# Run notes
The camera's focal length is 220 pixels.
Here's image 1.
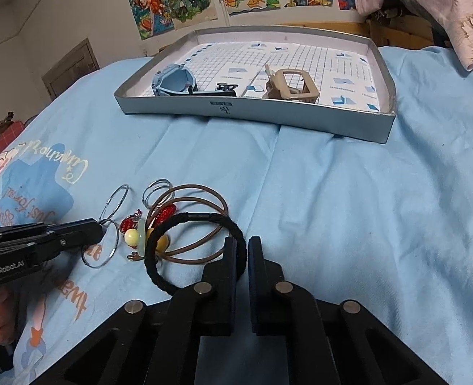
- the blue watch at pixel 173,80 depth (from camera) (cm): 24.9
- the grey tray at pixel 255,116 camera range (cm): 20.4
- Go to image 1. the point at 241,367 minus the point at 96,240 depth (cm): -7.8
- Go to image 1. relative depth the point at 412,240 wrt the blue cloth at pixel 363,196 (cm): -3.0
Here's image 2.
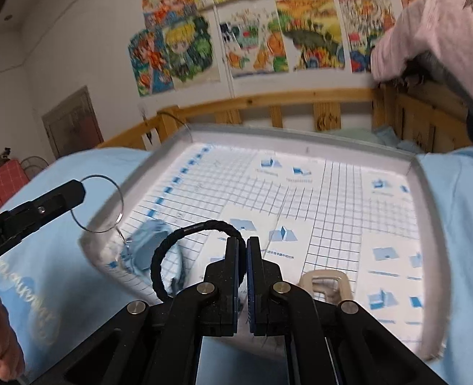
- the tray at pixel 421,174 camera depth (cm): 19.6
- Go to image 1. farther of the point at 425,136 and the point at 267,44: point at 267,44
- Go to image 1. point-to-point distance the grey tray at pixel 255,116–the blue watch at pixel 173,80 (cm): 12.8
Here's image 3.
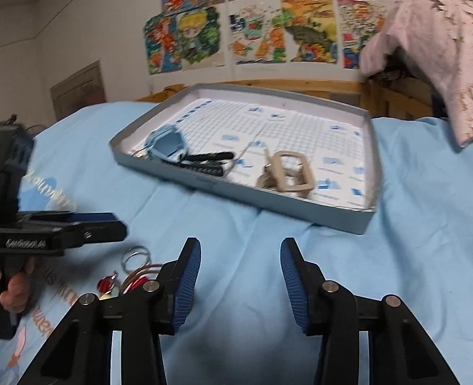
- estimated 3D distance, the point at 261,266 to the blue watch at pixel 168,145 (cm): 19.7
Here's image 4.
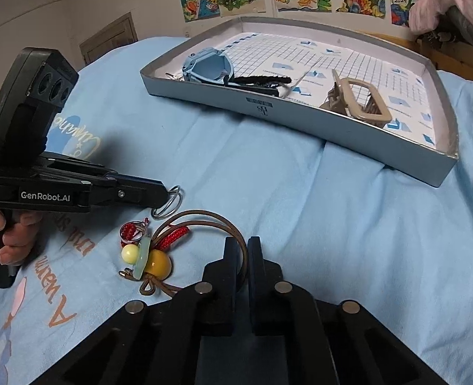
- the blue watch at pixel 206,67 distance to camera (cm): 21.4
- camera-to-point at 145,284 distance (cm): 10.4
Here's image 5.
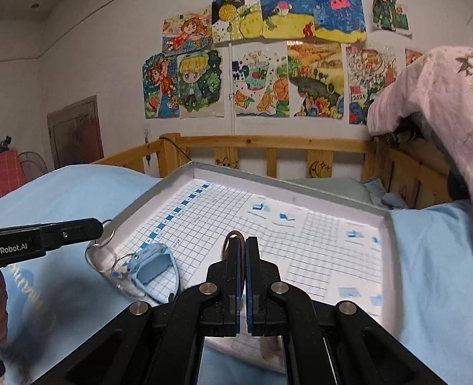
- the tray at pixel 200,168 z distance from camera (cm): 39.6
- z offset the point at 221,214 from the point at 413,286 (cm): 13.9
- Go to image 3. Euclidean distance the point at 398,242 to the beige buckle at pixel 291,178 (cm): 11.9
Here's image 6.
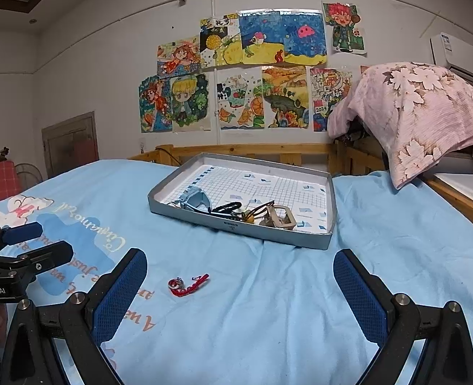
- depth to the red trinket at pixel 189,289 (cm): 25.1
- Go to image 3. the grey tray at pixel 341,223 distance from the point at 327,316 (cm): 13.1
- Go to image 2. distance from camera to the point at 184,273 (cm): 18.2
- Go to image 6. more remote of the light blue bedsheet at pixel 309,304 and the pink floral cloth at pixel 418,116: pink floral cloth
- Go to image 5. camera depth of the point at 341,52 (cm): 77.0
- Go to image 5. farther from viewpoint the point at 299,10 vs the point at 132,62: point at 132,62
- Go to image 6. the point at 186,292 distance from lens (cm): 24.8
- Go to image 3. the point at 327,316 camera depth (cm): 6.4
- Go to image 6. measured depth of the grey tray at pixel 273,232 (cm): 34.0
